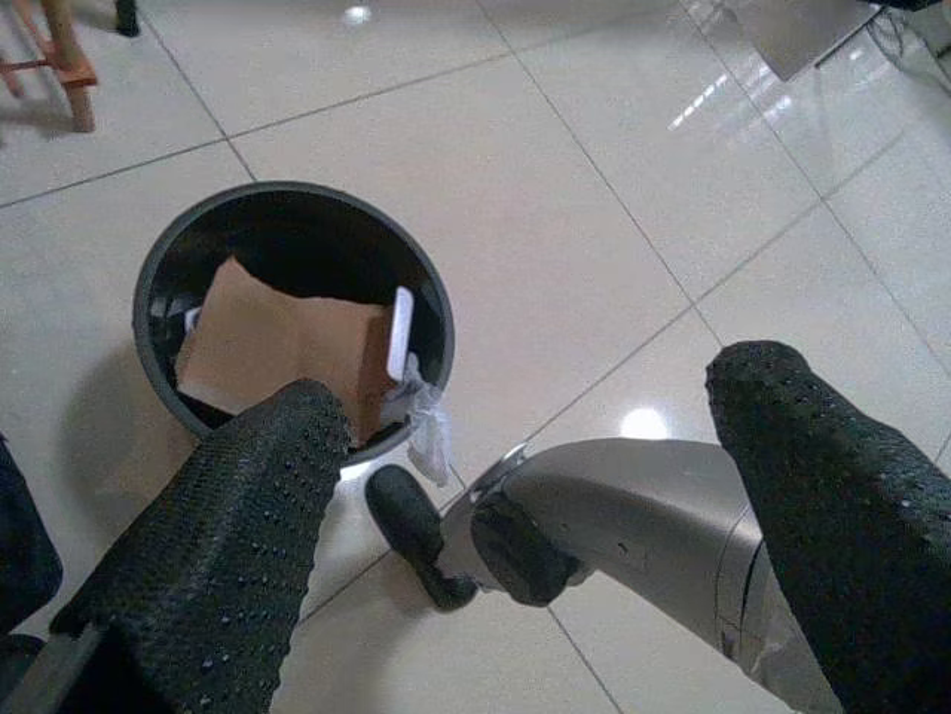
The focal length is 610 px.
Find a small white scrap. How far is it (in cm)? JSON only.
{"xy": [400, 330], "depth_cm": 51.2}
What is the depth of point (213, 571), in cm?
6.1
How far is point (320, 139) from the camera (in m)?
0.787
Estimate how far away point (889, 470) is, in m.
0.066
